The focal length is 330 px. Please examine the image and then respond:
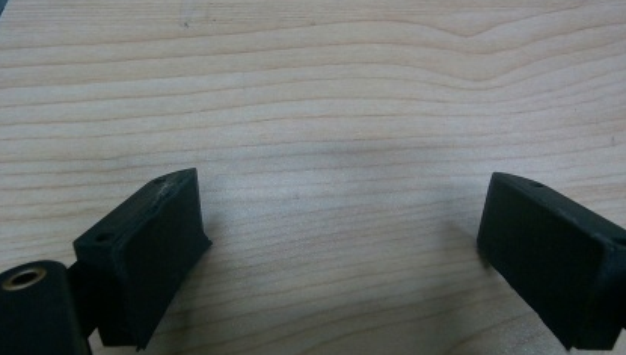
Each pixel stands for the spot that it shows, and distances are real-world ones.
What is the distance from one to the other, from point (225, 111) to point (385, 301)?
8.3 cm

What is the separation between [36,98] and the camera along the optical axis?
119 mm

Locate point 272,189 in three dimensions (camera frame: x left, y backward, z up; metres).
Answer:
(0.013, -0.106, -0.004)

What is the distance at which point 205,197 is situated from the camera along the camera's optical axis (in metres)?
0.104

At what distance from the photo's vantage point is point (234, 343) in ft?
0.284

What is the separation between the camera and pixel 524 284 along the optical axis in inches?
2.80

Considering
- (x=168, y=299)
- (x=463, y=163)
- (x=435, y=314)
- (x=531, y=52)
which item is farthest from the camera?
(x=531, y=52)

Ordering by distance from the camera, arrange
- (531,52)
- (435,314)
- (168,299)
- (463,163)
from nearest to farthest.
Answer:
(168,299) → (435,314) → (463,163) → (531,52)

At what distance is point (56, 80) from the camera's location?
0.123 m

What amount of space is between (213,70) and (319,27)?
4.8cm

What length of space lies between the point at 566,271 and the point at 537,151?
67 mm

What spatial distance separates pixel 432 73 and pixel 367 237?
7.2cm

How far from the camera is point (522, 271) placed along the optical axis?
0.072 m

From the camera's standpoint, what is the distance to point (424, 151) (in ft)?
0.370

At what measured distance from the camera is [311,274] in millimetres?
95

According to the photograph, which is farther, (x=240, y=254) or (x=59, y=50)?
(x=59, y=50)

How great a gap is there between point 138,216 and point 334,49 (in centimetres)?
10.2

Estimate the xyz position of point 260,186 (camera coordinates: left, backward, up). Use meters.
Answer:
(0.017, -0.106, -0.003)

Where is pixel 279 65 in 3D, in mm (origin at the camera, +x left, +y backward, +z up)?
(13, -128, 44)

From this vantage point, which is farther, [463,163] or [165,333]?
[463,163]

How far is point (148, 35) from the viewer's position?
133 millimetres

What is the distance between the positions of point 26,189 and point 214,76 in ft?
0.239

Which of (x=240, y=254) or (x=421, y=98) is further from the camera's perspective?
(x=421, y=98)
